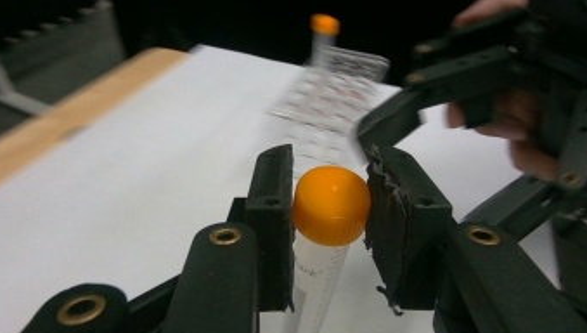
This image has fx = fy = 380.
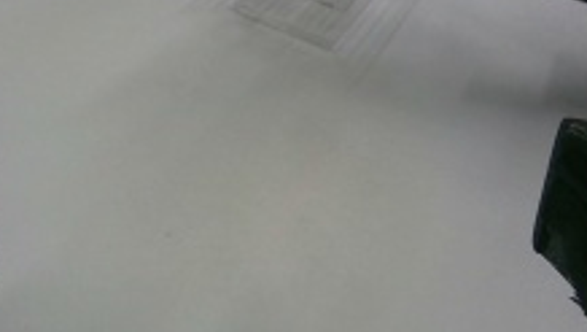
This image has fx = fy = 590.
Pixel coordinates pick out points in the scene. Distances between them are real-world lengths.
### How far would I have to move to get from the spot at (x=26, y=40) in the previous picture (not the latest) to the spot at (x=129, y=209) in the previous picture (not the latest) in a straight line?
87.6 inches

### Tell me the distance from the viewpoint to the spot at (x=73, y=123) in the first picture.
18.7 inches

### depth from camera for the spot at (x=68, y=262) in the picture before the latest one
11.9 inches

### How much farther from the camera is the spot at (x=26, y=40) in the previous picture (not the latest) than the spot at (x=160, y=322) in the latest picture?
69.9 inches

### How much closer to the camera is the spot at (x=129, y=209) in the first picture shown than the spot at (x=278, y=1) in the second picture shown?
3.7 inches

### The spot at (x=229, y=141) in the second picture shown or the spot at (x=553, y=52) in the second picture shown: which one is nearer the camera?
the spot at (x=229, y=141) in the second picture shown

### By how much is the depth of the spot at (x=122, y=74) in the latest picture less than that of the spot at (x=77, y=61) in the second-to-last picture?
59.8 inches

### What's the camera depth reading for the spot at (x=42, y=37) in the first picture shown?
81.4 inches

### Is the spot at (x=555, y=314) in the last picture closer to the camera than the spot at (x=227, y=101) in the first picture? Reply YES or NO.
YES

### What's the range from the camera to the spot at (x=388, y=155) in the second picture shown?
13.7 inches

